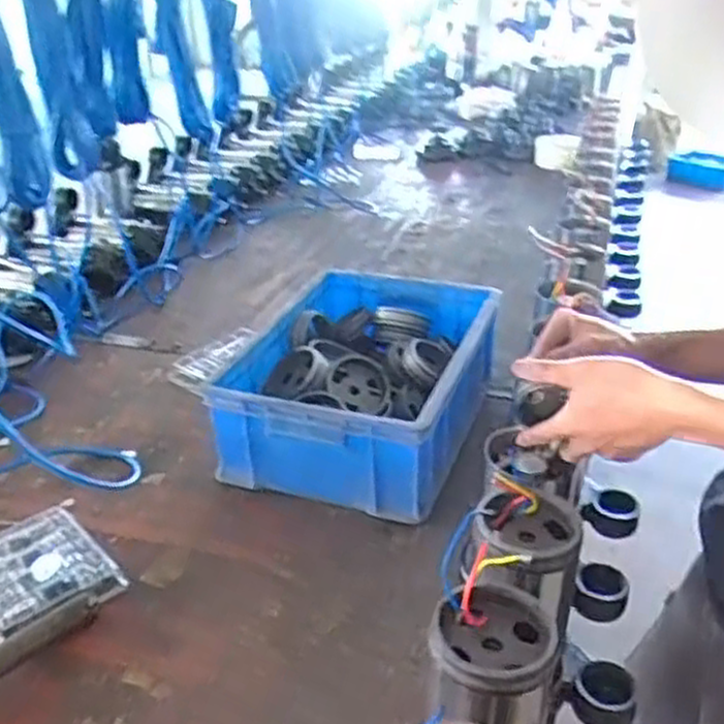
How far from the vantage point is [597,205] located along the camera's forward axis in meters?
1.577

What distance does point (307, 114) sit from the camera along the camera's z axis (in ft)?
9.140

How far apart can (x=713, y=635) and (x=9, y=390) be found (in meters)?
1.043

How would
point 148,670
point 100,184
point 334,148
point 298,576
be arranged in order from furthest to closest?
1. point 334,148
2. point 100,184
3. point 298,576
4. point 148,670

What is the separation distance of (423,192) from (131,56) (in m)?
1.131

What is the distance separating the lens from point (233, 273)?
1827mm

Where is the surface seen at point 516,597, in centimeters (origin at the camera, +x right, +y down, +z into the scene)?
(11.7, 17.8, 62.5)

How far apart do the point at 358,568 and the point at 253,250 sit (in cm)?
113.5

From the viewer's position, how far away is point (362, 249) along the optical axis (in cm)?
195.6

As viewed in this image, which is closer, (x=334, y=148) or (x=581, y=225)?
(x=581, y=225)

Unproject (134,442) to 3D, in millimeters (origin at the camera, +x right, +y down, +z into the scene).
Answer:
(-324, 115, 1177)

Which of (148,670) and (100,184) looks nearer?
(148,670)

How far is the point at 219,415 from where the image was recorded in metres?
1.052

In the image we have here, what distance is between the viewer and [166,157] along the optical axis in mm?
2067

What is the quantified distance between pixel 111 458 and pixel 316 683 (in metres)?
0.489

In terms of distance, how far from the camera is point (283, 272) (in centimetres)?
189.9

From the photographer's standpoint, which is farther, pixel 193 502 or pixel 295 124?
pixel 295 124

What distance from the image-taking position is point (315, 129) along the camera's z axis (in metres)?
2.698

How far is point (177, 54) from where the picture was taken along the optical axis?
1475 mm

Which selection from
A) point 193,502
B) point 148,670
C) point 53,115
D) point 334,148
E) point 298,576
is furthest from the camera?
point 334,148

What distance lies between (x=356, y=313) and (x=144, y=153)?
3.186 feet

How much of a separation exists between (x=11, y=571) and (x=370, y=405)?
0.491 metres

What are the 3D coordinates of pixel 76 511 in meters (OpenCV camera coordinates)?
(-0.369, 0.193, 1.070)
